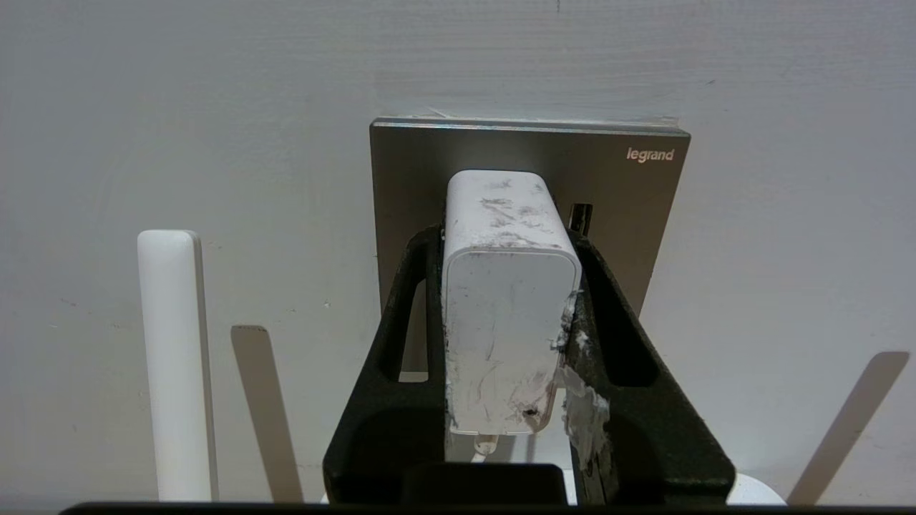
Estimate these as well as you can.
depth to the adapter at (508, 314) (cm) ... 10.2
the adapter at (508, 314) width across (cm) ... 2.8
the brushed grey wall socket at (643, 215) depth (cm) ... 13.6
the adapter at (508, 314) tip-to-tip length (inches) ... 2.8
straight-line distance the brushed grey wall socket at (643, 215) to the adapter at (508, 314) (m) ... 0.061
